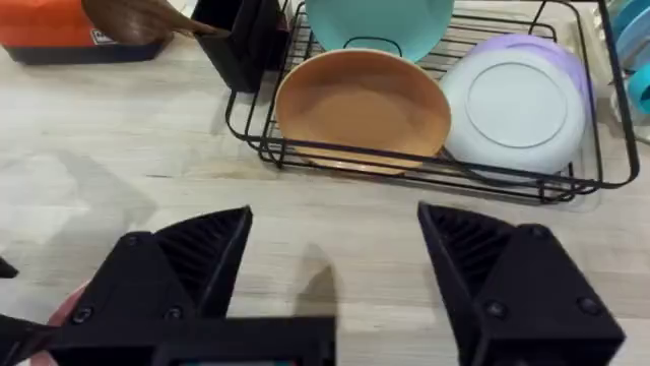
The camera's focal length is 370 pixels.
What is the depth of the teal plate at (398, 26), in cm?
46.5
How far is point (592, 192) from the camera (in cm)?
40.1
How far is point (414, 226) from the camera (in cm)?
42.8
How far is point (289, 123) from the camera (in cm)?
40.4
